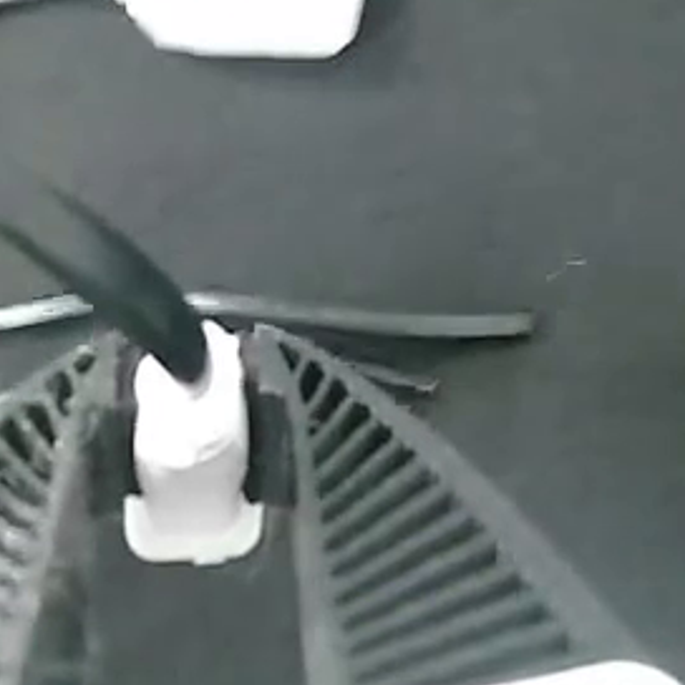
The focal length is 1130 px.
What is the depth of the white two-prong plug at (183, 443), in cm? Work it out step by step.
Actual size ≈ 1.2 cm
Endpoints: (134, 443), (250, 443)
Size in the image = 250 - 134 = 116 px
Distance from the camera = focal length * actual size / size in the image = 1130 * 1.2 / 116 = 11.7 cm
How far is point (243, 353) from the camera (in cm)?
12.3
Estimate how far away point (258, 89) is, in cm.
25.9
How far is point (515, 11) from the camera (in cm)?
25.4
